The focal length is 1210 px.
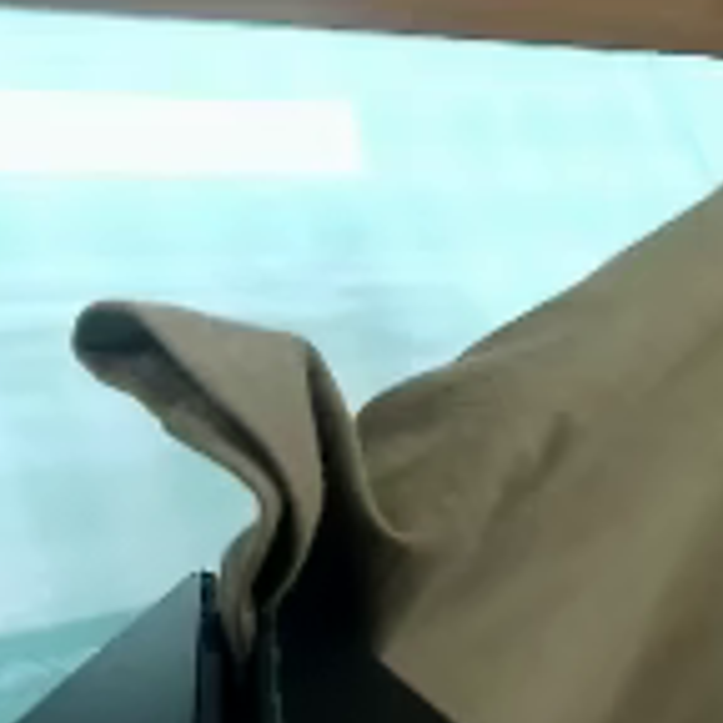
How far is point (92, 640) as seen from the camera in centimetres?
56.0

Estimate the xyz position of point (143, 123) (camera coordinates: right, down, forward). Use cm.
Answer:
(-13.4, -14.7, 74.3)

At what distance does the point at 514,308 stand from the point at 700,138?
0.333 metres

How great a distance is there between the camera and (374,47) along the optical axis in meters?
0.899

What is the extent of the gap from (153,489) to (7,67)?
27.6 cm

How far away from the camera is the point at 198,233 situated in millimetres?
722

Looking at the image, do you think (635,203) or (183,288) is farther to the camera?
(635,203)

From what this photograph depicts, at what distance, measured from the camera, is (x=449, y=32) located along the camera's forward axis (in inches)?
37.76

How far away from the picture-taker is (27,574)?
0.558 meters

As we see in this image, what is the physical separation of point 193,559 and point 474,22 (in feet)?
1.806

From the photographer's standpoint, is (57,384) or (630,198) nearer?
(57,384)

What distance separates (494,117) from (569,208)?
89 mm

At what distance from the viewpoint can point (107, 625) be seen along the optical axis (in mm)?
568

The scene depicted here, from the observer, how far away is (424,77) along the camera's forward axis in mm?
913

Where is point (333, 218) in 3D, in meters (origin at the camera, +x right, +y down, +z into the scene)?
(-0.018, -0.092, 0.788)

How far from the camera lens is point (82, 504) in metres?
0.592

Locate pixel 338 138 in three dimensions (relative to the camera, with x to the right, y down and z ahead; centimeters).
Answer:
(-1.6, -15.1, 83.0)

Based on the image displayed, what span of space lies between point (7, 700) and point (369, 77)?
1.731ft

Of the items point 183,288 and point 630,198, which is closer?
point 183,288

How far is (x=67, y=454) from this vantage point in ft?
1.975
